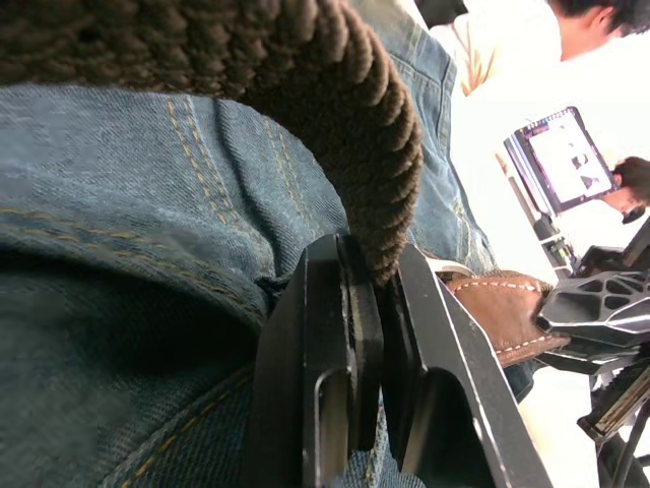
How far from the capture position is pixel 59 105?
0.329 feet

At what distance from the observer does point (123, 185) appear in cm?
10.5

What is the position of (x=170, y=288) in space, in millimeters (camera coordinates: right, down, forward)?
(-34, 10, 88)

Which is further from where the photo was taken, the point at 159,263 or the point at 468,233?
the point at 468,233

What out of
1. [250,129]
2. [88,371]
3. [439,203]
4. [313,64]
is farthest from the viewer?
[439,203]

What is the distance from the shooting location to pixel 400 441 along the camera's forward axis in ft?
0.205

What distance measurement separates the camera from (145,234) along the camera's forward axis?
9.7cm

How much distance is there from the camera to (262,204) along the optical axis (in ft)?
0.469

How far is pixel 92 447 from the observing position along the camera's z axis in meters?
0.071

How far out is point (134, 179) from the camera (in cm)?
10.9

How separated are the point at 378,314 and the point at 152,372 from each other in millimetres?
50

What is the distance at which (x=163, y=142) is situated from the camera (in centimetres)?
12.3

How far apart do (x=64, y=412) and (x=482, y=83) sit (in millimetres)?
1031

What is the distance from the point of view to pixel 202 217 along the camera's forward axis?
0.121 metres

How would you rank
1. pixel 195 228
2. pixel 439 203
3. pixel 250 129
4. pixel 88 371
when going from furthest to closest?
1. pixel 439 203
2. pixel 250 129
3. pixel 195 228
4. pixel 88 371

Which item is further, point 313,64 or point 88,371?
point 88,371

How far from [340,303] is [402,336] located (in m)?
0.011

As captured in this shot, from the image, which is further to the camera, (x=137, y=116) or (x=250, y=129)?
(x=250, y=129)

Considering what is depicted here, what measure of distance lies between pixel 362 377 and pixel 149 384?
46mm

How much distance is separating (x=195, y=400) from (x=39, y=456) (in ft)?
0.091

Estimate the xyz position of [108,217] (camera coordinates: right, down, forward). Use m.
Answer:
(-0.050, -0.006, 0.093)

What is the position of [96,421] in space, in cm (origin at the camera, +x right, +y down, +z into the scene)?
(-4.2, 3.3, 7.3)

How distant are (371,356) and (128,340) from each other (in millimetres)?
51
